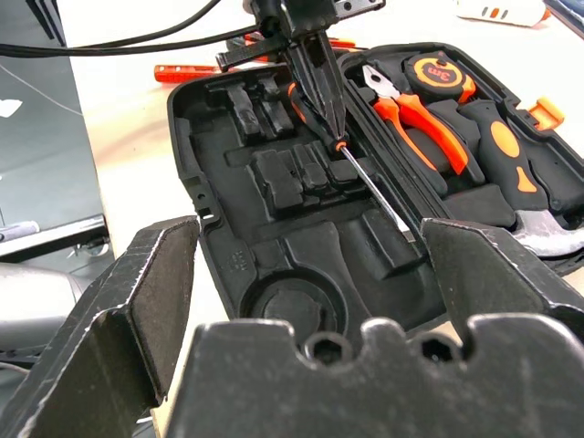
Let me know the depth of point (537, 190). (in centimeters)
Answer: It's roughly 25.7 cm from the lens.
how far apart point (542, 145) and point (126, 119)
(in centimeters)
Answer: Around 34.3 cm.
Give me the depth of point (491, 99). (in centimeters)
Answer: It's roughly 31.6 cm from the lens.
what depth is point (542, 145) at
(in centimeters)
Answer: Depth: 28.8 cm.
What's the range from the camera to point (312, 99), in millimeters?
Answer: That's 262 mm.
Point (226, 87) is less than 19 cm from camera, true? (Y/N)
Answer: N.
